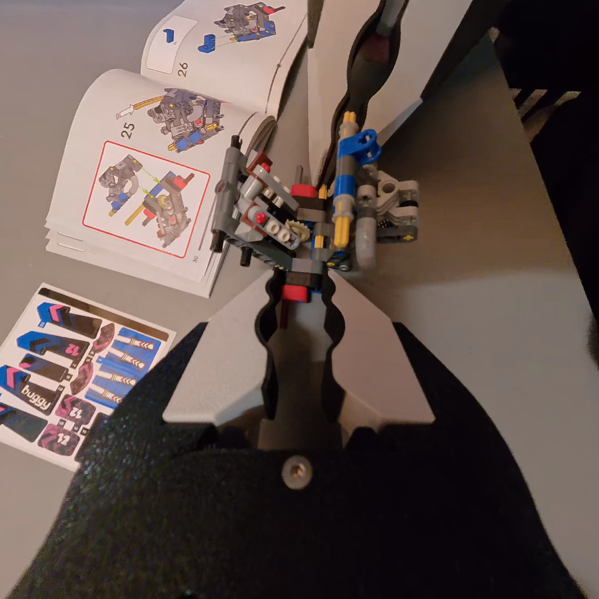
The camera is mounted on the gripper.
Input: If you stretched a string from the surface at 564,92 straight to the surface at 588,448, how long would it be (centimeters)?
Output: 30.3
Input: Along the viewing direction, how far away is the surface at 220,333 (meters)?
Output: 0.090
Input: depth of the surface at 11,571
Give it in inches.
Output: 4.5
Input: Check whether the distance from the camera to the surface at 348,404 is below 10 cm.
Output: Yes.
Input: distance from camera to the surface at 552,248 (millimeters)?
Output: 165
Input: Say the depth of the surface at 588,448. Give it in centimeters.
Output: 13.7
